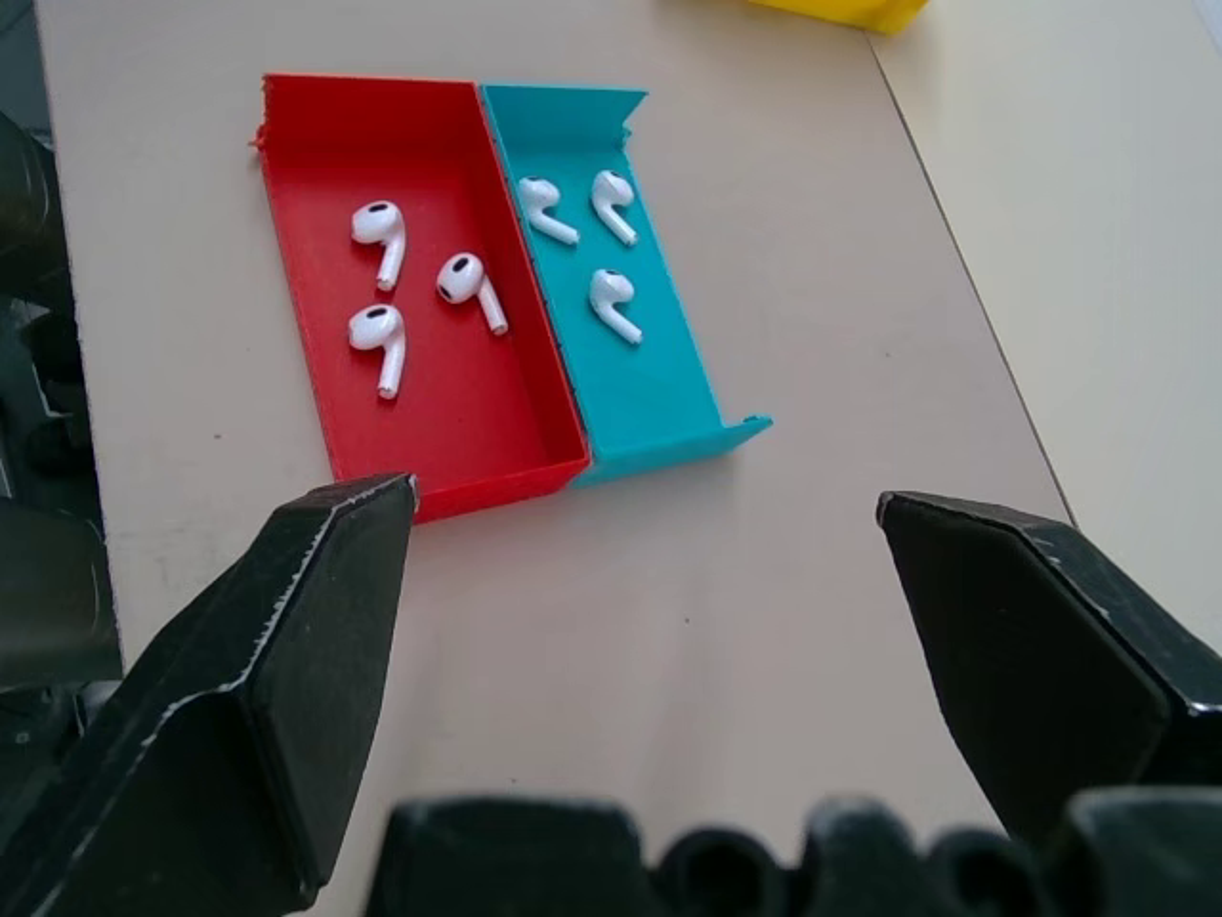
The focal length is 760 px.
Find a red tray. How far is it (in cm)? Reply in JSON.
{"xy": [482, 419], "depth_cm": 26.0}
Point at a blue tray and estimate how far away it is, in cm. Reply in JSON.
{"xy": [646, 402], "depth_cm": 28.8}
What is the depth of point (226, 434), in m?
0.230
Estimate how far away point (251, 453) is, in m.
0.231
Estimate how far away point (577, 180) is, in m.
0.312
